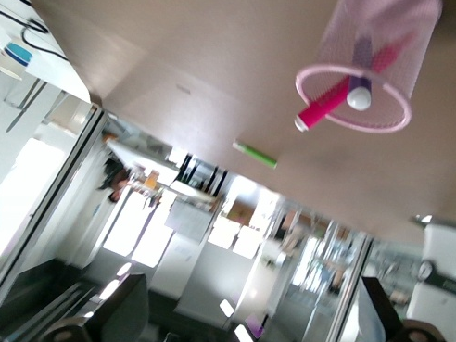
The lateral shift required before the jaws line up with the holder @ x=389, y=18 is 9.0 cm right.
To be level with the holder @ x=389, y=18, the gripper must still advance 10.9 cm.
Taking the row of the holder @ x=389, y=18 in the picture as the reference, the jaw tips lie below it.
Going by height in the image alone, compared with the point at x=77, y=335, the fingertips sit higher.
